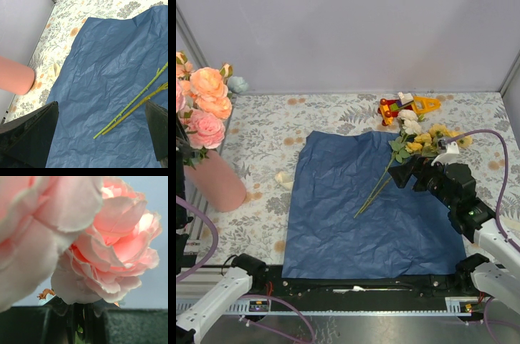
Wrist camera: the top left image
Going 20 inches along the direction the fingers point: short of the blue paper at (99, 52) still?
No
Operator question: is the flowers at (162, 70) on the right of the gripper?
Yes
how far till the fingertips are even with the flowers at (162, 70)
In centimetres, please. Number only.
13.5
